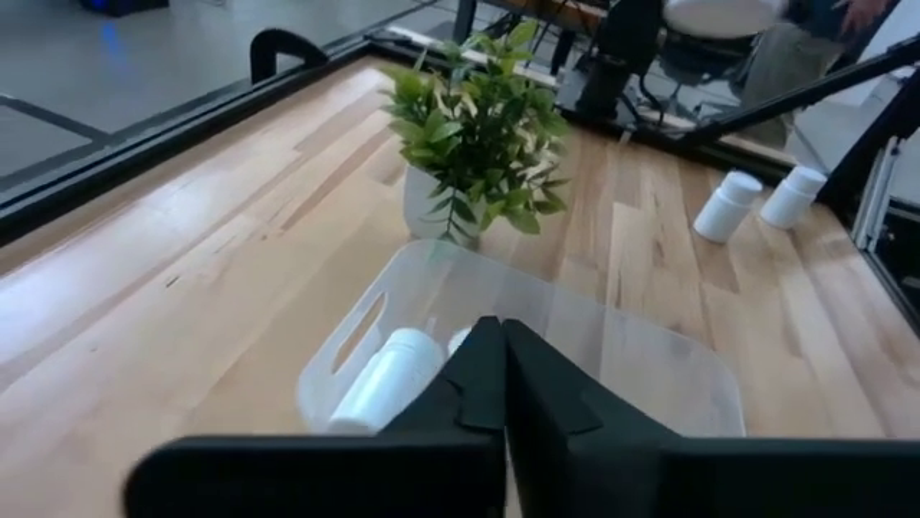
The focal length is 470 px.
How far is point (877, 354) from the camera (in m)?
0.422
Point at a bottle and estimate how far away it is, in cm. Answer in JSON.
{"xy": [723, 213], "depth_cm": 49.3}
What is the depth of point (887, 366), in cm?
41.2
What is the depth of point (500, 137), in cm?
35.0
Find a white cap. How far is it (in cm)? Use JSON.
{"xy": [807, 180], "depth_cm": 54.2}
